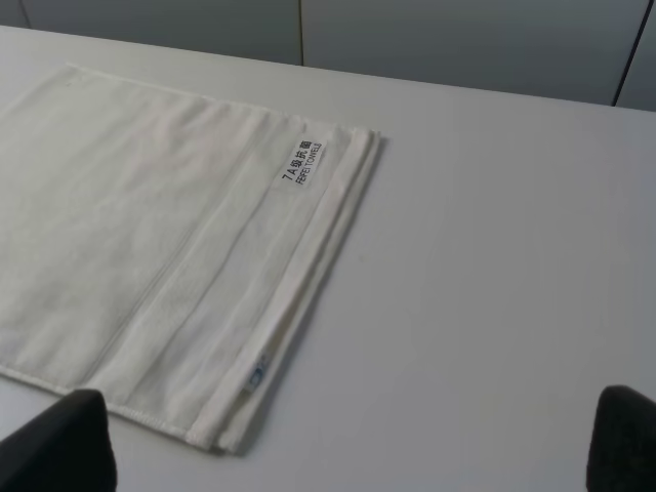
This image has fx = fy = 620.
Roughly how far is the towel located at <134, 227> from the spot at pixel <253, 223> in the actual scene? About 10.0 cm apart.
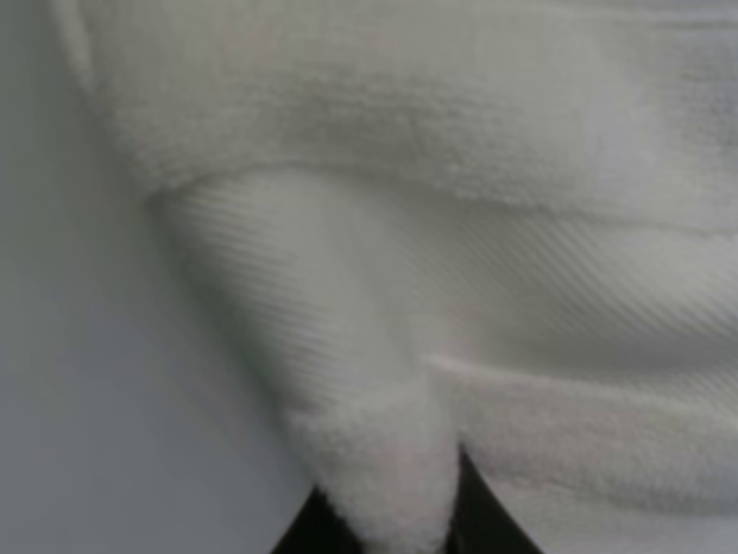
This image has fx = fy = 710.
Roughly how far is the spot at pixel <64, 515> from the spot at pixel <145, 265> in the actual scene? About 5.0 cm apart.
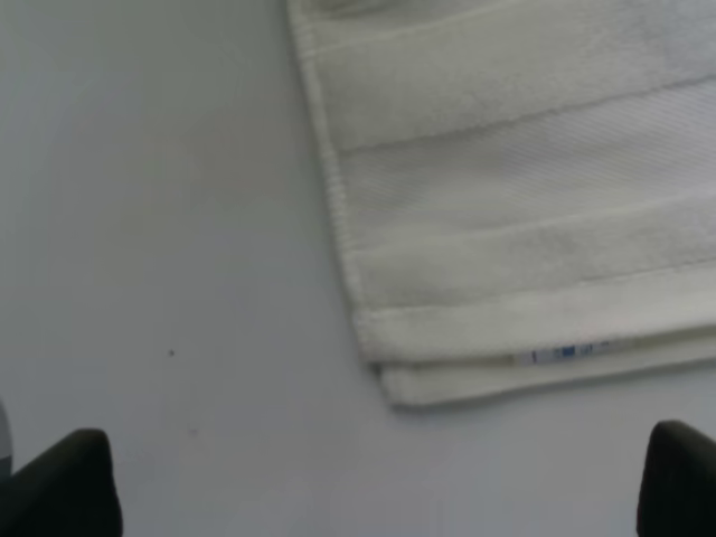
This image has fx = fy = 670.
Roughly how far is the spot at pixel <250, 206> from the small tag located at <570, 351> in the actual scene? About 10.6 cm apart.
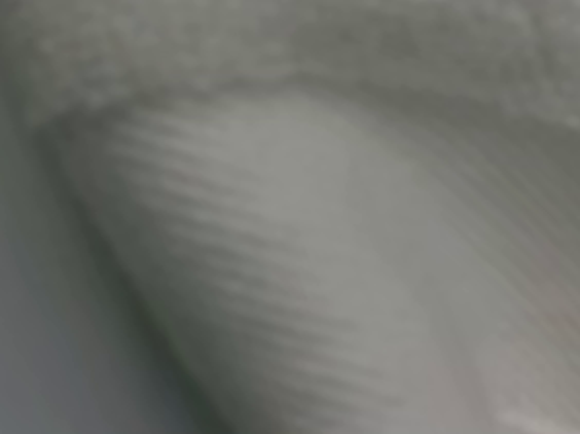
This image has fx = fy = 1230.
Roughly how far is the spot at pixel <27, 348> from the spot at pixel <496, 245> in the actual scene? About 4.1 cm apart.
